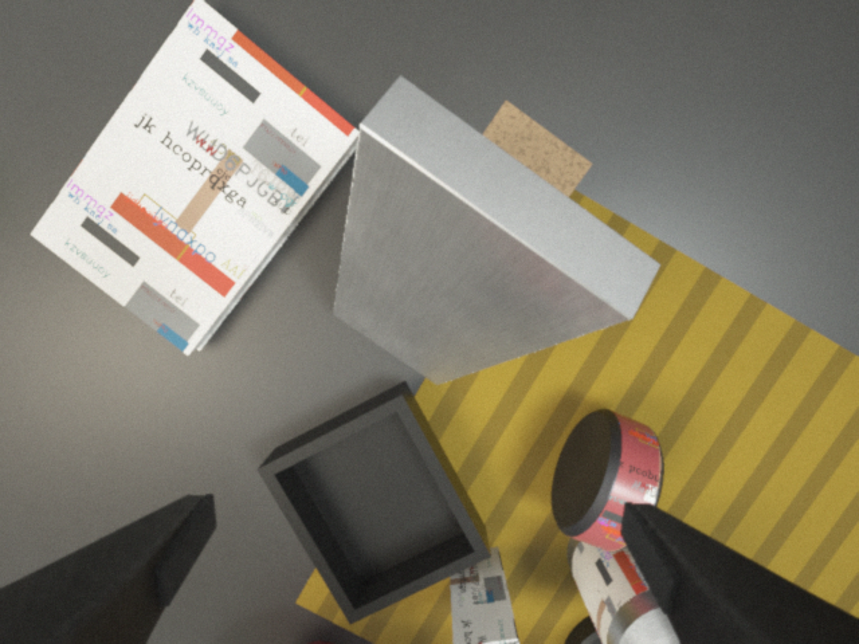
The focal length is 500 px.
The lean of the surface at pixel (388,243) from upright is 23 deg.
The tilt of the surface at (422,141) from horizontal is 23 deg.
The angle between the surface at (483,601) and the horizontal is 90 deg.
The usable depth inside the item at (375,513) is 3 cm.
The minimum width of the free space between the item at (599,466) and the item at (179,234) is 24 cm.
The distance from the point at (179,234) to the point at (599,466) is 31 cm.
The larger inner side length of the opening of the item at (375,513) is 11 cm.
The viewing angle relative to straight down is 7 deg.
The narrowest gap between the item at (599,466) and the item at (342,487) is 5 cm.
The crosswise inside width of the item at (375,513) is 9 cm.
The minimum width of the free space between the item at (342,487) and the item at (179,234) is 9 cm.
